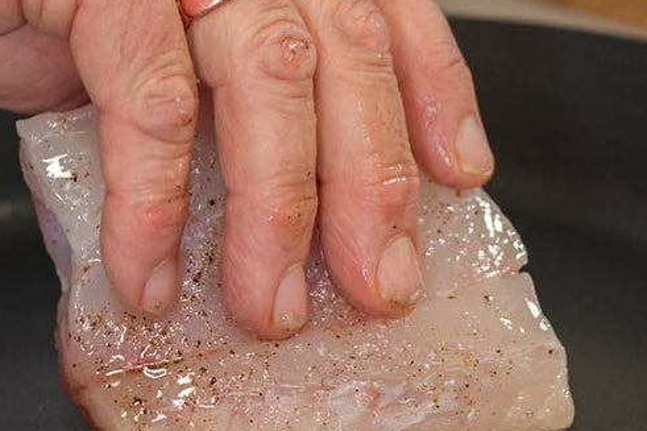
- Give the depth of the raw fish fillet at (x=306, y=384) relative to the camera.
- About 612 mm.
